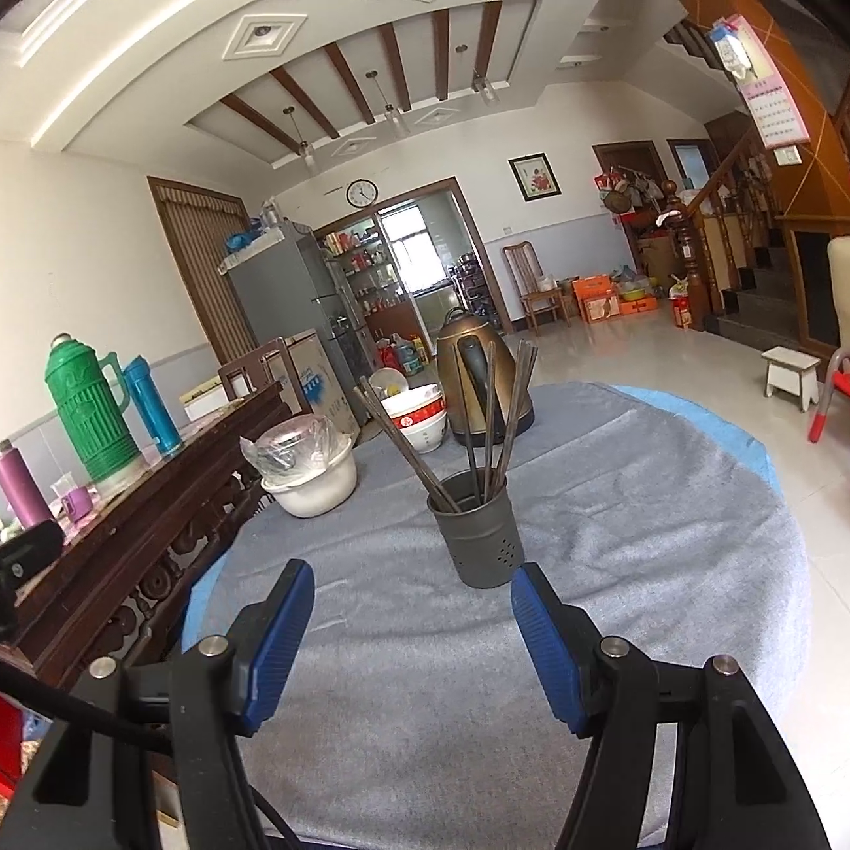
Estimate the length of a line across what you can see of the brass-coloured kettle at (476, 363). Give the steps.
Physical size ≈ 22.3 cm
Edge pixels: (476, 316), (476, 446)
Size in the image = 446 − 316 = 130 px
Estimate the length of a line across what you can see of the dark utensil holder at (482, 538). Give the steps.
Physical size ≈ 6.9 cm
Edge pixels: (446, 543), (513, 514)
Size in the image = √((513 − 446)² + (543 − 514)²) = 73 px
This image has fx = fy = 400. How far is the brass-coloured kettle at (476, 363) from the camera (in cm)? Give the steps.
Distance from the camera = focal length × physical size / size in the image = 400 × 22.3 / 130 = 68.6 cm
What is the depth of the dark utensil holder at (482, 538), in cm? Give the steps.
Distance from the camera = focal length × physical size / size in the image = 400 × 6.9 / 73 = 37.8 cm
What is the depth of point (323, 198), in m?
3.927
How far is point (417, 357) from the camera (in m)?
4.327
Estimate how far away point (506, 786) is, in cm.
19.9
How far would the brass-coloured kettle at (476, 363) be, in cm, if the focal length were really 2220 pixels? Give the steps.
Distance from the camera = focal length × physical size / size in the image = 2220 × 22.3 / 130 = 380.8 cm
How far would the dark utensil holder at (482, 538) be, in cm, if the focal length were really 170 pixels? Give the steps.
Distance from the camera = focal length × physical size / size in the image = 170 × 6.9 / 73 = 16.1 cm
